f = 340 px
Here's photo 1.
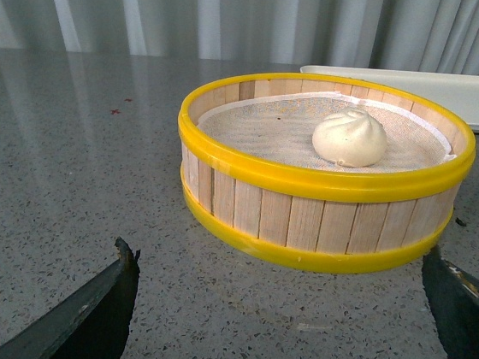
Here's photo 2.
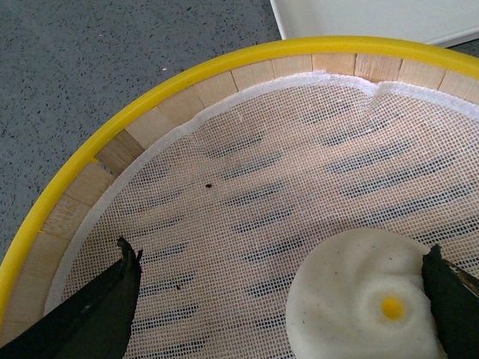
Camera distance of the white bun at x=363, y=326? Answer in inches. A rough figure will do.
roughly 4 inches
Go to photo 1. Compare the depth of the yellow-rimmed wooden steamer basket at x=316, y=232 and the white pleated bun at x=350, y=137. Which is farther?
the white pleated bun
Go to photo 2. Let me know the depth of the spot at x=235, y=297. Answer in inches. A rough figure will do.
roughly 5 inches
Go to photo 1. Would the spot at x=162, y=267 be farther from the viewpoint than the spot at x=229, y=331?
yep
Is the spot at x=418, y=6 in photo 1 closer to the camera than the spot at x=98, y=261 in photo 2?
nope
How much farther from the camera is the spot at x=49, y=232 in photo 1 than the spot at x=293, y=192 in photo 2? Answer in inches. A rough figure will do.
3 inches
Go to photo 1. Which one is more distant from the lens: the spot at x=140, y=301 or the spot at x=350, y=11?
the spot at x=350, y=11
